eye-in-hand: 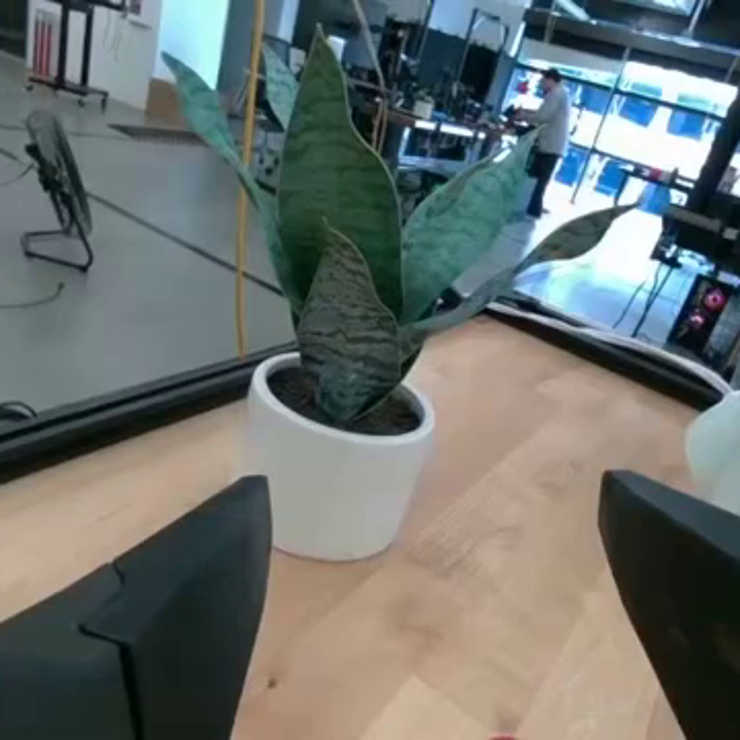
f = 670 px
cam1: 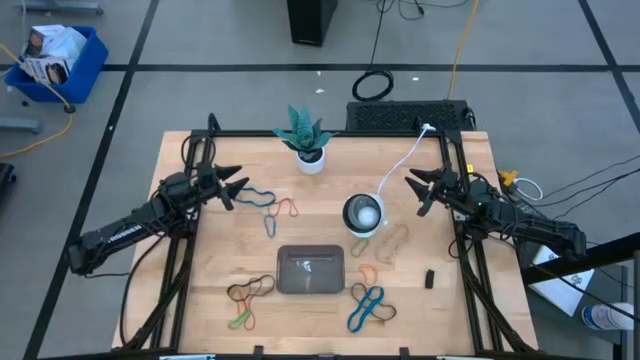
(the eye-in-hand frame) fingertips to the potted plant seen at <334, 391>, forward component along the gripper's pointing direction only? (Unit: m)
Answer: 0.200
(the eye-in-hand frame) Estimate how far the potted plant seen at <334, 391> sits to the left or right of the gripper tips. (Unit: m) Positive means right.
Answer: -0.029
